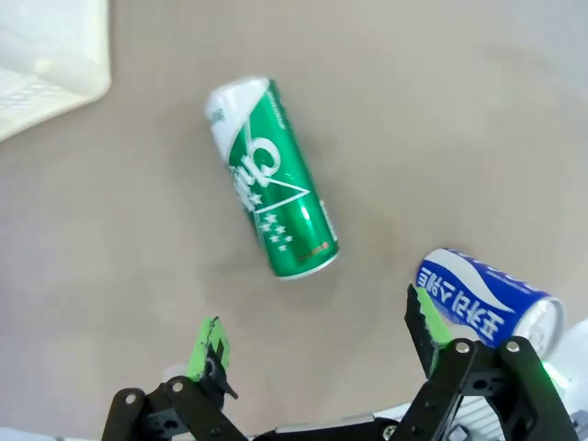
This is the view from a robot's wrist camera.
Q1. What is the maximum extent of the green drink can at (245, 112), in cm?
A1. Maybe 13.3 cm.

Q2. Not the length, the width: how wide is the green drink can at (245, 112), in cm?
A2. About 4.8 cm.

Q3. How far from the camera would you say the green drink can at (245, 112) is, in cm?
A3. Looks like 19.8 cm.

